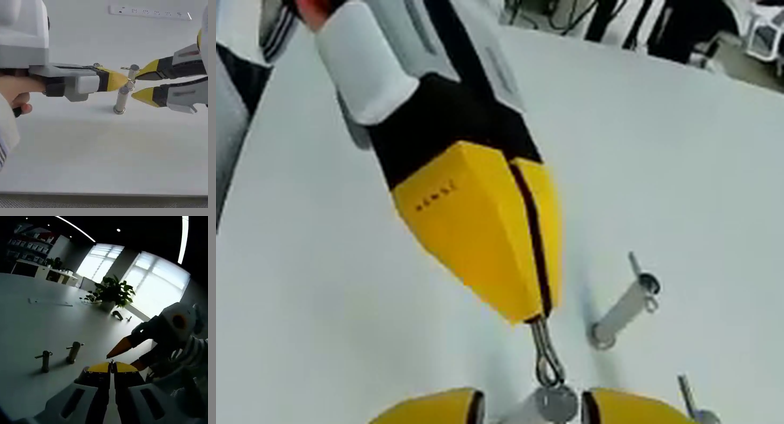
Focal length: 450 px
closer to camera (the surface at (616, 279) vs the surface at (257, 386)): surface at (257, 386)
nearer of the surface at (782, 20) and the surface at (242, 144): surface at (242, 144)
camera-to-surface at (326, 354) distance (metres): 0.216
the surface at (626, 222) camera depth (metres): 0.343
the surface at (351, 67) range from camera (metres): 0.110
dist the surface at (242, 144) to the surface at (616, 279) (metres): 0.296
